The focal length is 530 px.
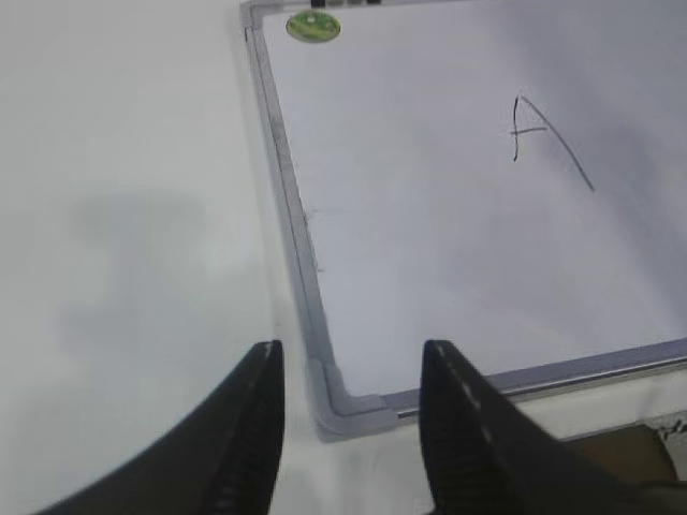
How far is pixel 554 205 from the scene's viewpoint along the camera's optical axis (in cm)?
42.1

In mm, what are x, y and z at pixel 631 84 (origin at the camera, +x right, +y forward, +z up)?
(276, 511, 149)

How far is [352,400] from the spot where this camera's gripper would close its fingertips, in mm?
211

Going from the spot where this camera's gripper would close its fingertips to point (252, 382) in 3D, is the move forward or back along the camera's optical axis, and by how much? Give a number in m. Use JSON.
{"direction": "back", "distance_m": 0.025}

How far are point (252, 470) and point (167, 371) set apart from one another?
26.9 centimetres

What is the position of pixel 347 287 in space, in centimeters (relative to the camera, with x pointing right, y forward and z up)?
(0.3, 36.9, -3.3)

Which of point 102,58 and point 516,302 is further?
point 102,58

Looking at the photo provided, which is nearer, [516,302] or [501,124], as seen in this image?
[516,302]

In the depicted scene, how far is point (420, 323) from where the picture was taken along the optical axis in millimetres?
356

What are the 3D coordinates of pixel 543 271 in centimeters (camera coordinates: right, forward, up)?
(14.5, 38.5, -2.3)

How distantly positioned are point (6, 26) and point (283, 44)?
270mm

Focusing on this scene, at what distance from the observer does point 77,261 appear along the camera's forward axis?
37.5 centimetres

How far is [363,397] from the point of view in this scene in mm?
324

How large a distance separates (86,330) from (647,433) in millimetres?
365

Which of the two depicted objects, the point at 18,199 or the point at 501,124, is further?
the point at 501,124

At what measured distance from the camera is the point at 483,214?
1.351 feet

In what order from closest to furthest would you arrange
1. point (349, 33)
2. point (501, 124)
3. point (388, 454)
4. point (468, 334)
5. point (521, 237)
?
point (388, 454) → point (468, 334) → point (521, 237) → point (501, 124) → point (349, 33)

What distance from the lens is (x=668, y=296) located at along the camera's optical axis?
380mm

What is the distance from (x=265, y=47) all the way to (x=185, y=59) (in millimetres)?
77

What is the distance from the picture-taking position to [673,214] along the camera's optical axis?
0.423 metres

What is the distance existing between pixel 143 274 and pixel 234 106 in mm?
181

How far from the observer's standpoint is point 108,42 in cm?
51.3

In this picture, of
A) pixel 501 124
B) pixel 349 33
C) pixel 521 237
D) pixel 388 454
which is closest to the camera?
pixel 388 454

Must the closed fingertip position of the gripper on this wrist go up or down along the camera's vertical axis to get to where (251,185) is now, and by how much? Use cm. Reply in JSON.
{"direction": "up", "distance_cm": 7.9}

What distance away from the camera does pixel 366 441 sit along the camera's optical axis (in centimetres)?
31.8

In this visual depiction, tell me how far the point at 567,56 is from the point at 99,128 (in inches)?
17.48

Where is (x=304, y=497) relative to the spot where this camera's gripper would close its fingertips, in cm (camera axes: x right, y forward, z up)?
(-2.5, 17.9, -10.9)
